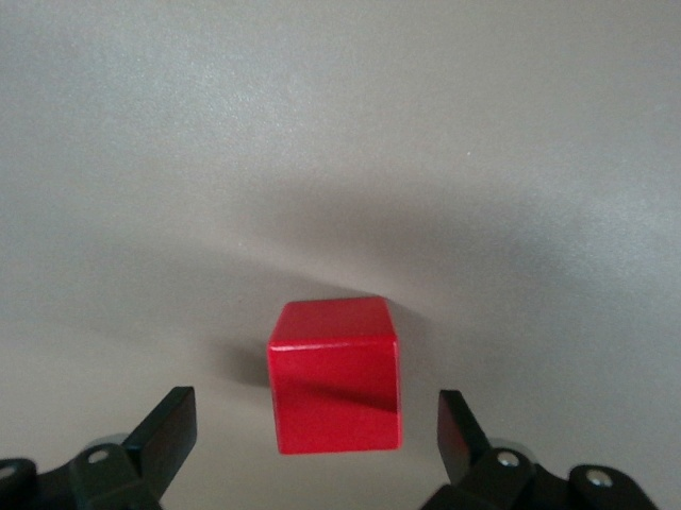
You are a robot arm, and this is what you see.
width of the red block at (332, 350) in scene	0.05m
